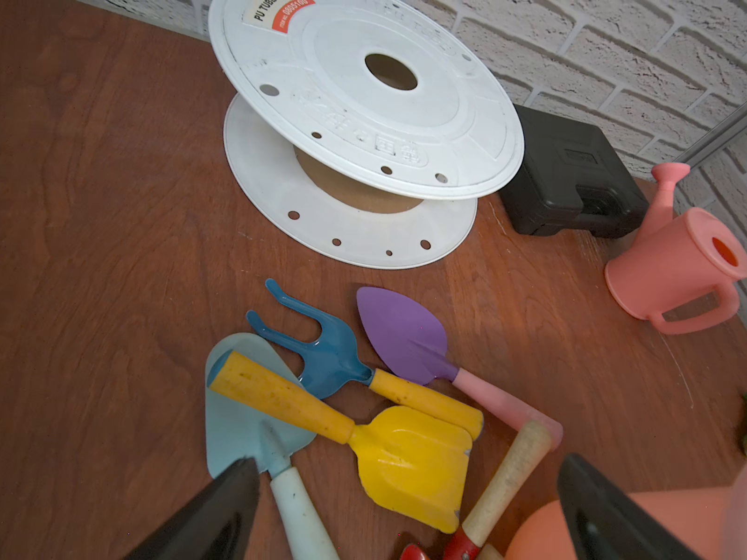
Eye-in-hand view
**What depth does the camera see the purple trowel at column 405, row 333 at?**
11.4 inches

**aim check on the yellow scoop at column 412, row 450, tolerance 2 inches
Answer yes or no.**
no

**Determine the axial distance between the fingertips and the yellow scoop at column 412, row 450.**
3.8 inches

**Is the purple trowel at column 405, row 333 within 1.8 inches of the gripper's line of approach? Answer yes or no.**
no

